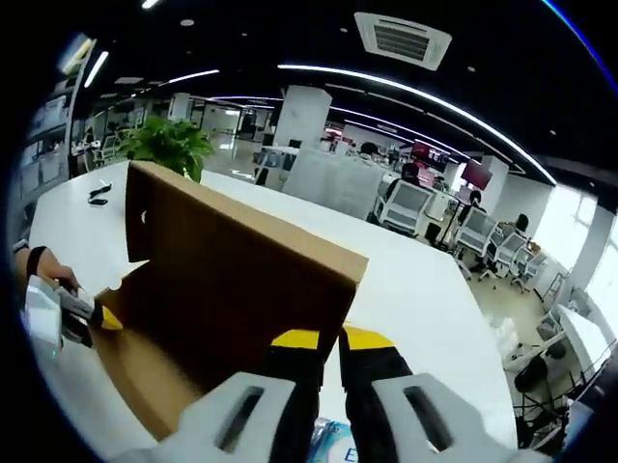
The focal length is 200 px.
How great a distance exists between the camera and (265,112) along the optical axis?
186.43 inches

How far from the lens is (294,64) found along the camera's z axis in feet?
9.403

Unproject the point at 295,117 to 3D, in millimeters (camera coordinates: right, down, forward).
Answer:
(-719, -3124, 4697)

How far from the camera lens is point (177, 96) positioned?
4.065 meters

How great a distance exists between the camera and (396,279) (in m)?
0.559

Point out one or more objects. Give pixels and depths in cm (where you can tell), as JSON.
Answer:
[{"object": "green plant", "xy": [169, 145], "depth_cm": 43.5}, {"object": "white table", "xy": [425, 289], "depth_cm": 54.5}, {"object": "lid", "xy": [232, 280]}]

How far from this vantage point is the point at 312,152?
1.012 meters

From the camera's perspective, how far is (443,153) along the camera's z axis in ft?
8.503

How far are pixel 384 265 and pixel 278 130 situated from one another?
5340mm

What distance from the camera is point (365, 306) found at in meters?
0.432

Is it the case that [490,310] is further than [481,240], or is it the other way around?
[481,240]

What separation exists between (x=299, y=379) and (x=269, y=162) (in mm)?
3699

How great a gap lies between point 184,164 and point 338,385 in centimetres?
69.9

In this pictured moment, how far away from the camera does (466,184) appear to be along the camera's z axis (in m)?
2.707

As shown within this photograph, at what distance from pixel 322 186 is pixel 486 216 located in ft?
7.708

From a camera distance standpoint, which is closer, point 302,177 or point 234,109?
point 302,177

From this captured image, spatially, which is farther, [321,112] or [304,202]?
[321,112]

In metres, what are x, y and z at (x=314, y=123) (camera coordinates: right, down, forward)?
(-0.233, -2.926, 4.772)
